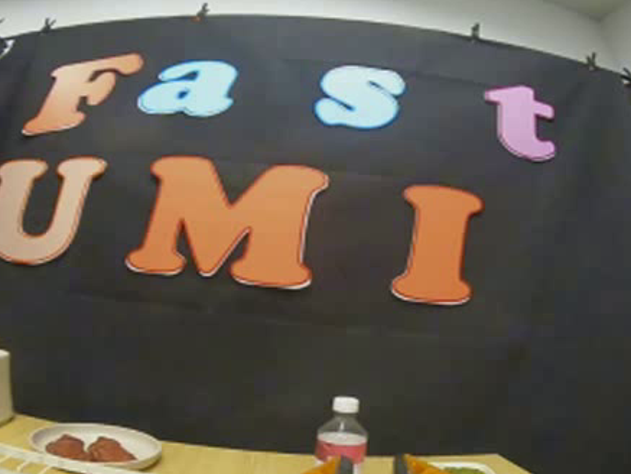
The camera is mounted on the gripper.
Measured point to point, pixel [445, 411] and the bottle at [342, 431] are 35.6 cm apart.
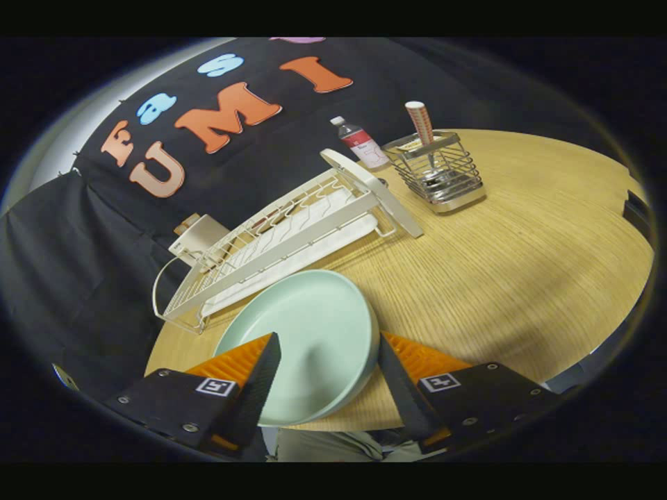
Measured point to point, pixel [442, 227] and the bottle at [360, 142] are 34.4 cm apart.
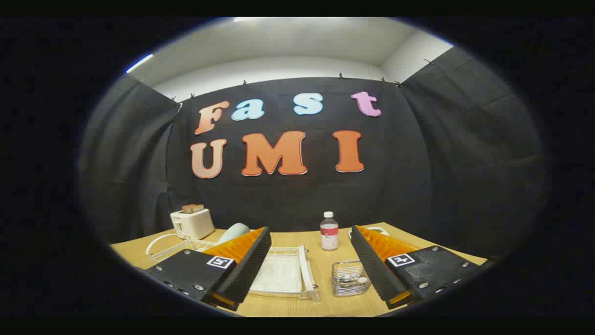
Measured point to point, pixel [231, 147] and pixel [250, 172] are 20.5 cm apart.
